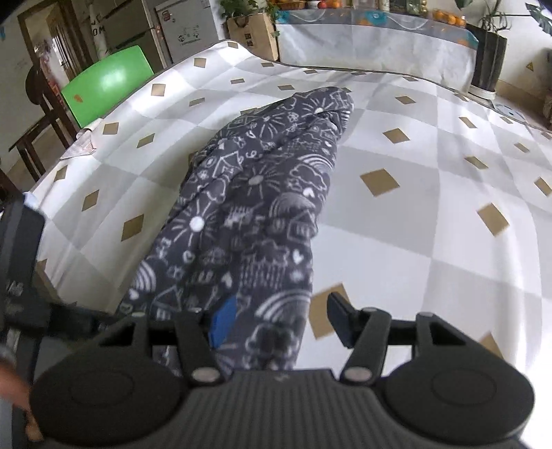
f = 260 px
Query: Give me the range from the camera to the spot at (286, 245). In mm, please. Answer in JSON.
Result: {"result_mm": 228}
Query: How far is the spot at (469, 296) from me, looking through this camera in mm? Answer in JSON.
Result: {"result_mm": 211}
Query: Depth of the spot at (191, 132) from the viewer in mm? Answer in JSON.
Result: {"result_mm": 514}
Query: How far away does the spot at (228, 246) sit from the point where this was shot in mm? Answer in JSON.
Result: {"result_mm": 240}
Query: The spot at (274, 30): more than 2200 millimetres from the lens or not? Answer in JSON.
Result: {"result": false}
Query: How much more depth does the spot at (248, 35) have than the spot at (497, 289) in mm? Answer in JSON.
Result: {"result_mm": 1005}
Query: what's the real distance the spot at (274, 30) to the spot at (228, 246)
In mm, please. Answer in JSON.
Result: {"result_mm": 1610}
